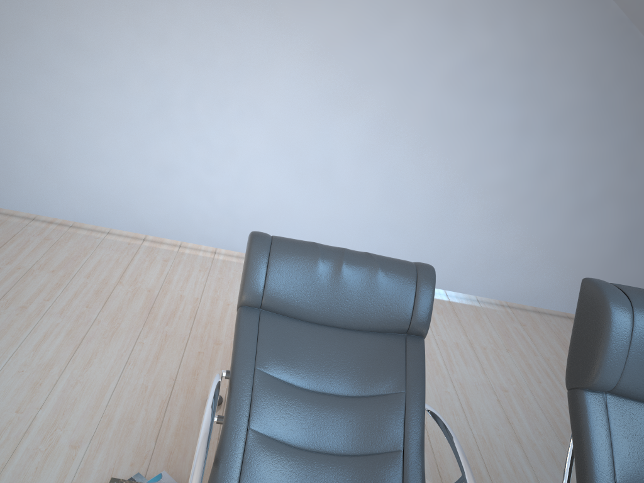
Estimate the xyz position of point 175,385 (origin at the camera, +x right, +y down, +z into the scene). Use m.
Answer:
(-0.69, 0.68, 2.64)

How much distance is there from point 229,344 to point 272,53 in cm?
179

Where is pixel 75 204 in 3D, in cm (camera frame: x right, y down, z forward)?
(-167, -25, 379)

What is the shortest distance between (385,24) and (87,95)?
6.26ft

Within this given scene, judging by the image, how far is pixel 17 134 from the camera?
359 centimetres

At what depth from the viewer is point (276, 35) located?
3.41 metres

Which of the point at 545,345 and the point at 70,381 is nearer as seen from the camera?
the point at 70,381

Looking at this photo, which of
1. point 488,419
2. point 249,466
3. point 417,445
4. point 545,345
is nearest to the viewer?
point 249,466

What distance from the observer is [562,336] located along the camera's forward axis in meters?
4.01

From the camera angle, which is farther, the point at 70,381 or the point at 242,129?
the point at 242,129

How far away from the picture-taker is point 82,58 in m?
3.41

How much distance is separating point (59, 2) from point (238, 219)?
1696 mm

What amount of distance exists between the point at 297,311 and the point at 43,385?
4.15 feet

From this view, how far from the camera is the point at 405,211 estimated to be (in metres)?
3.91

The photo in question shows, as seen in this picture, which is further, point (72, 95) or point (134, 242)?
point (134, 242)

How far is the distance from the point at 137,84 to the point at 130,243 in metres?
1.06

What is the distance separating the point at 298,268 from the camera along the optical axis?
2.06 meters

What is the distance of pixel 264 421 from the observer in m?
1.80

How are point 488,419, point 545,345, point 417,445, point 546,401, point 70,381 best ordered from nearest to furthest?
point 417,445 → point 70,381 → point 488,419 → point 546,401 → point 545,345

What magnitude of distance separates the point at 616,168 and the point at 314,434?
309cm

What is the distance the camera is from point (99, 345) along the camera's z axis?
2.78 metres

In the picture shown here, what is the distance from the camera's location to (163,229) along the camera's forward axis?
3895mm

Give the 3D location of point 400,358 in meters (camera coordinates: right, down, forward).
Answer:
(0.29, 0.43, 2.04)
